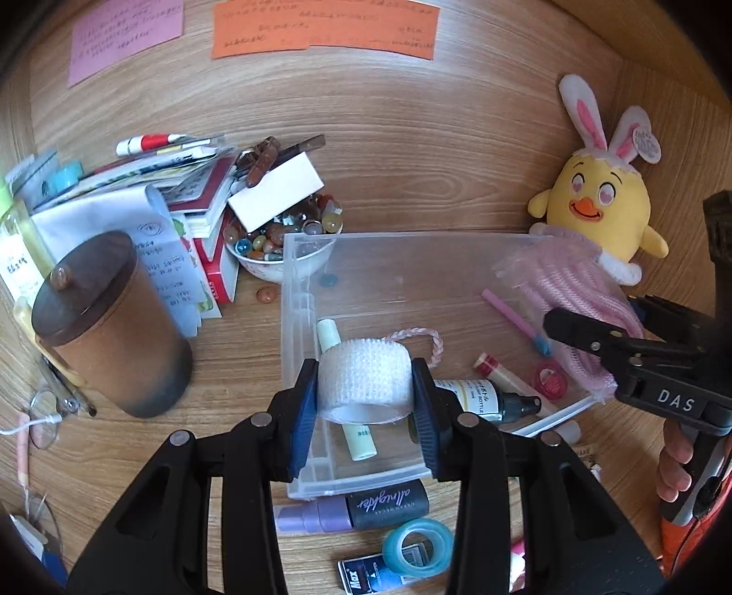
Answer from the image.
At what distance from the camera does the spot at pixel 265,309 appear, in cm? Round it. 24 centimetres
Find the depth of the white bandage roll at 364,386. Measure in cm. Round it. 9 centimetres
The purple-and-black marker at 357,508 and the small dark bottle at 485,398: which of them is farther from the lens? the small dark bottle
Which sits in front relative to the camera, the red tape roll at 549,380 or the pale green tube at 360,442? the pale green tube
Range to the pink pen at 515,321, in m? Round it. 0.24 metres
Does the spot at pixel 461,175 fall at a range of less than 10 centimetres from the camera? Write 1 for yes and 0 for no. 0
